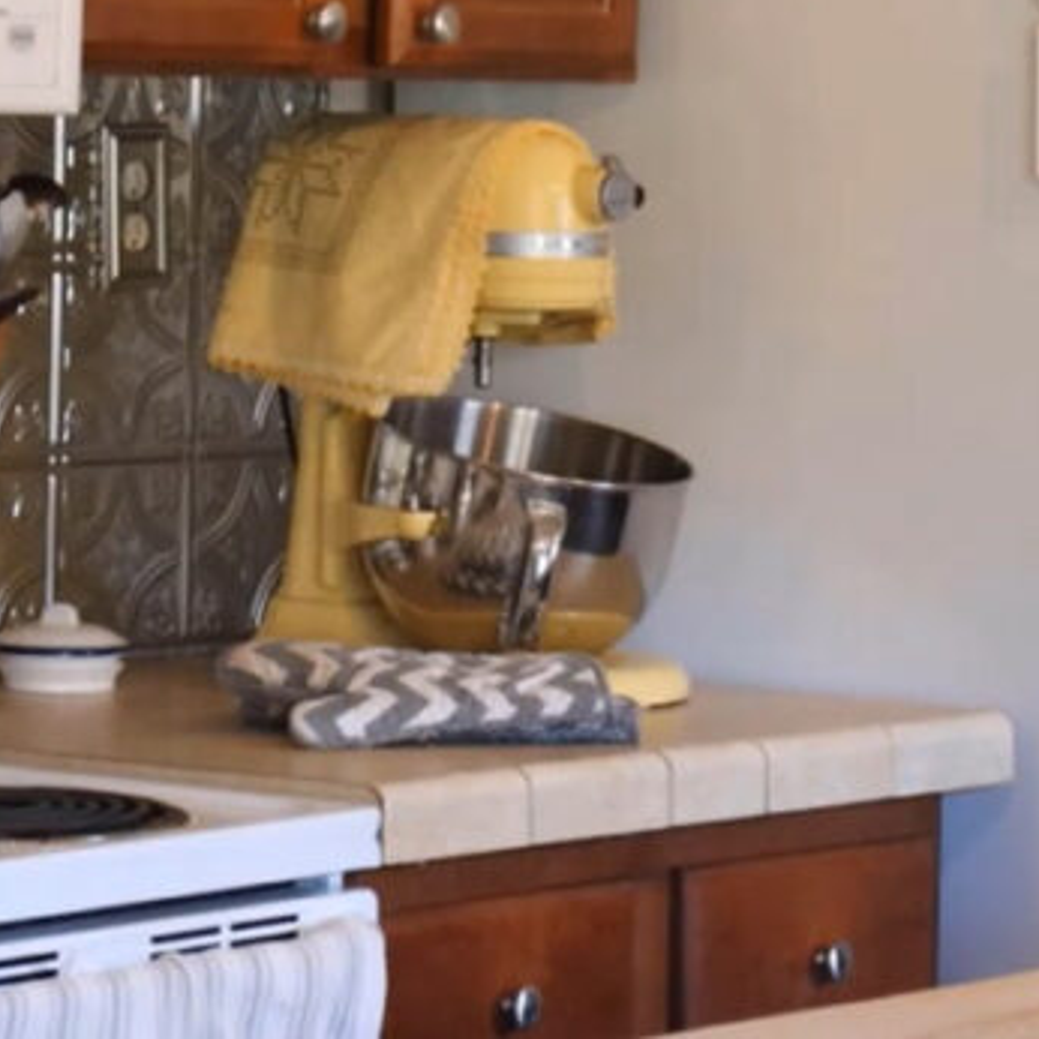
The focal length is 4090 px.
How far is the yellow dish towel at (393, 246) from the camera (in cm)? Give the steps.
Edges: (226, 269), (614, 269)
True span ~ 32.7 cm
Span in the image = 614 - 226 = 388 px
Depth = focal length * true span / span in the image = 4090 * 32.7 / 388 = 344.7 cm
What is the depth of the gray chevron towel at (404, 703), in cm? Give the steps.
Edges: (226, 690), (640, 708)
True span ~ 32.1 cm
Span in the image = sqrt((640 - 226)**2 + (708 - 690)**2) = 414 px
Depth = focal length * true span / span in the image = 4090 * 32.1 / 414 = 317.1 cm
